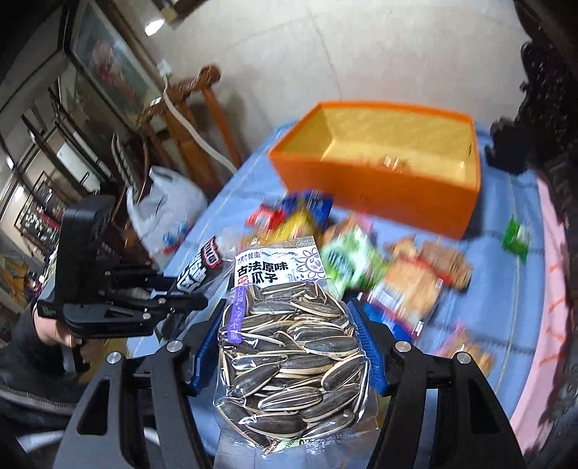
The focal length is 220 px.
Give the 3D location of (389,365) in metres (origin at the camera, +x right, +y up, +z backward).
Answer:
(0.035, -0.042, -0.063)

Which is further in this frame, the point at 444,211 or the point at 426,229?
the point at 426,229

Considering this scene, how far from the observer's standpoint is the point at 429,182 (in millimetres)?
223

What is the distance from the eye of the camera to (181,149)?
2.578ft

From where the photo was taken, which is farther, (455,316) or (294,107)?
(294,107)

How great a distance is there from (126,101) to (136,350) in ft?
4.448

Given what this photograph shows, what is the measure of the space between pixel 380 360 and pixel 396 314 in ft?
0.532

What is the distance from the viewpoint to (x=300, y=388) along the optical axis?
0.069 meters

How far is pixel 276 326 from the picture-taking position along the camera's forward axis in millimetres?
88

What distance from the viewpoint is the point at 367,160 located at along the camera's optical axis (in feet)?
1.420

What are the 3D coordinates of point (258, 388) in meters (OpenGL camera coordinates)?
(-0.012, -0.052, -0.069)

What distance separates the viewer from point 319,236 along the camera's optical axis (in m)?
0.316

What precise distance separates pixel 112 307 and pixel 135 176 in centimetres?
133.4

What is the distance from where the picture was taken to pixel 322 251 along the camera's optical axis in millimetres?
281

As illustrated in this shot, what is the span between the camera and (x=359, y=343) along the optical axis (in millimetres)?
81

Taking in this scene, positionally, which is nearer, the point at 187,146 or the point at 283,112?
the point at 283,112

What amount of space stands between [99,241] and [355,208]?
361 millimetres

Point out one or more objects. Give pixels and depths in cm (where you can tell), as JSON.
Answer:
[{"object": "clear sunflower-seed bag", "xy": [289, 354]}, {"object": "open orange cardboard box", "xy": [379, 180], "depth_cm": 27.3}]
